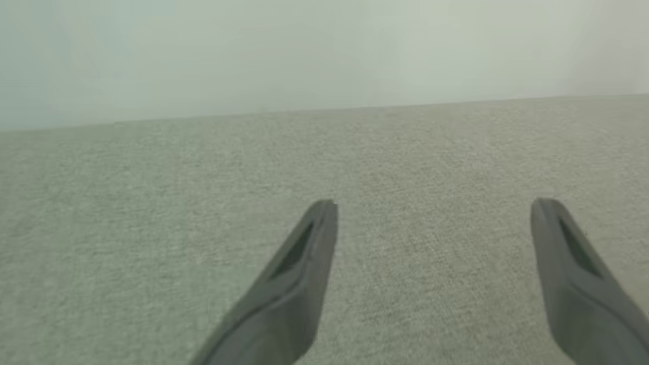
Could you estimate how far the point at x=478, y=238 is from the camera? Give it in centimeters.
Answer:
18.6
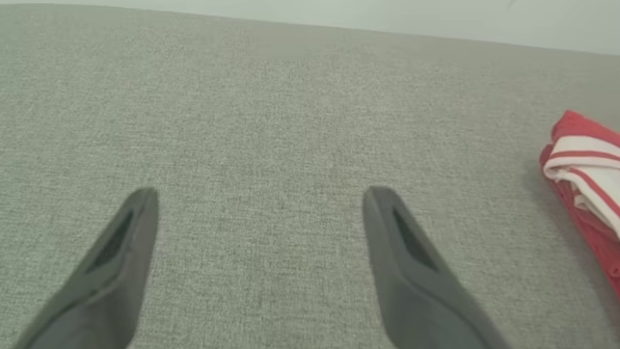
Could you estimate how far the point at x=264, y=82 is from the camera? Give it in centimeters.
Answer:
33.1
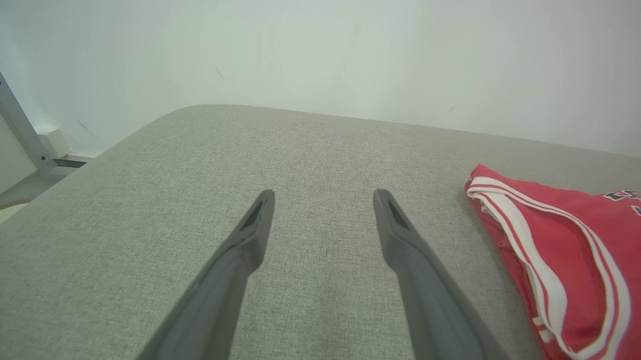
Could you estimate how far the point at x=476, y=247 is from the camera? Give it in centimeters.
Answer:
21.3
